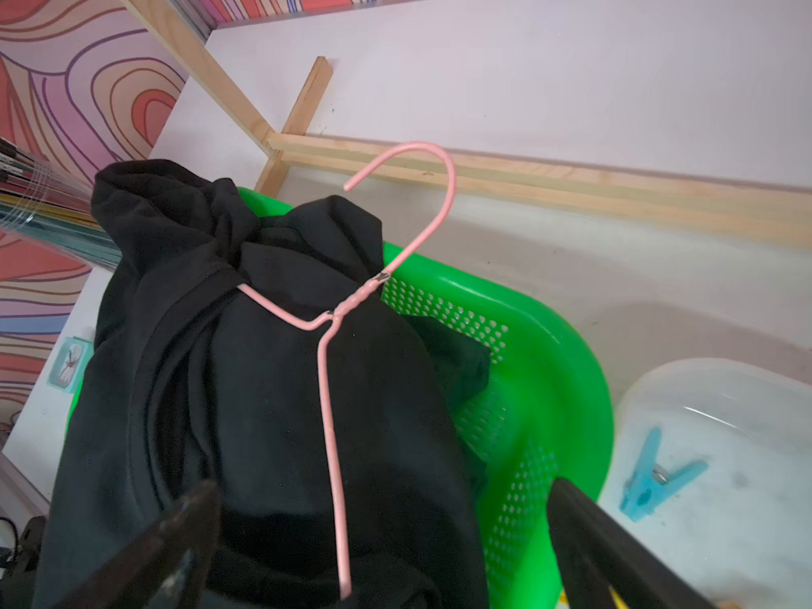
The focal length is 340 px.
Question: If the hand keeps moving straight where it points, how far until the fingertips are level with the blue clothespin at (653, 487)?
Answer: Close to 0.09 m.

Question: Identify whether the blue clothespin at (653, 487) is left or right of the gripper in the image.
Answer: Looks like right.

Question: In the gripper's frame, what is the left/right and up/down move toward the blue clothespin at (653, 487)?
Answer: Move 0.18 m right and 0.11 m down.

